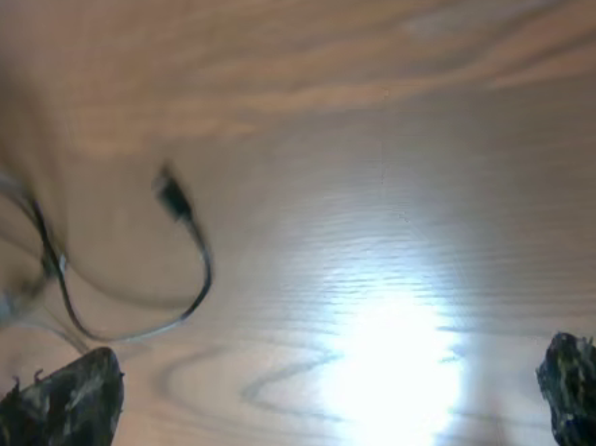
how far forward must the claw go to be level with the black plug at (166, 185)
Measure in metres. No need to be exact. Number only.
0.27
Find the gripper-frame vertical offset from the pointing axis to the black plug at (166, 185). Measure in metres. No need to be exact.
down 0.05
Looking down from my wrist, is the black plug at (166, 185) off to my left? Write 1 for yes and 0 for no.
1
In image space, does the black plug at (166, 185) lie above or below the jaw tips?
above
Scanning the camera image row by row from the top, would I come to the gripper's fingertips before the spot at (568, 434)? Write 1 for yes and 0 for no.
1
